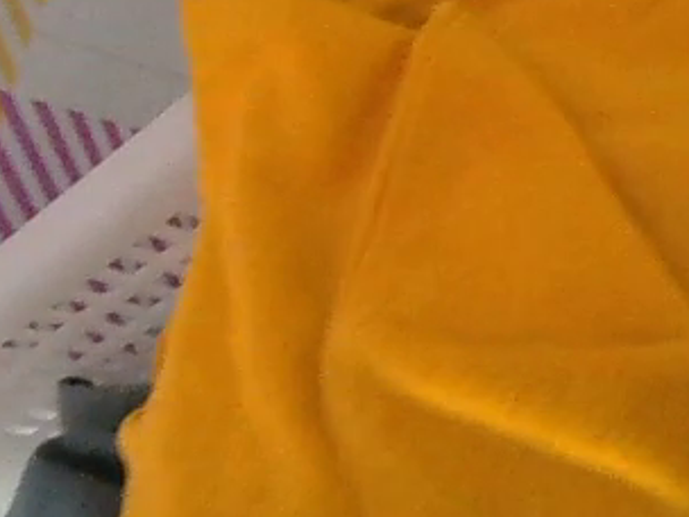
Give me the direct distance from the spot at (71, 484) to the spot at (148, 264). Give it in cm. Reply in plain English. Best guess: 5.5 centimetres.
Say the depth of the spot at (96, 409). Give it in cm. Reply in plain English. About 24.0 centimetres.
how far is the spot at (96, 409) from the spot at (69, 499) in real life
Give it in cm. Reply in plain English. 2.6 centimetres or so.
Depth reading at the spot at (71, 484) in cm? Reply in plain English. That's 22.3 centimetres.
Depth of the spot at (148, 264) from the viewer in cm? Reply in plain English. Roughly 22.4 centimetres from the viewpoint.
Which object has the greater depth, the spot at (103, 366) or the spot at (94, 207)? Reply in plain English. The spot at (103, 366), it's more distant.
